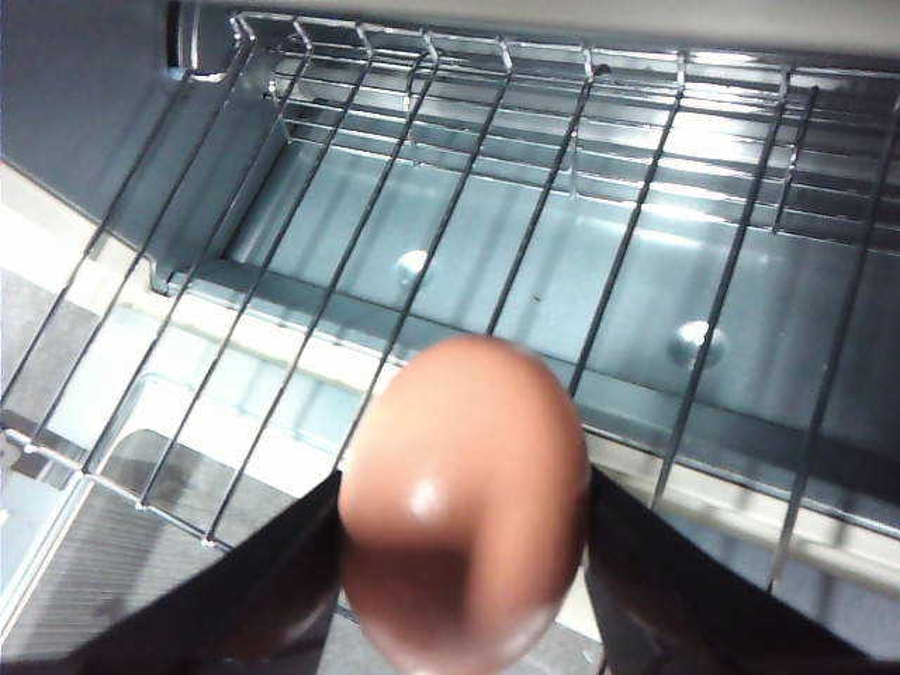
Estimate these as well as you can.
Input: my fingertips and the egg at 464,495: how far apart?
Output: 35 millimetres
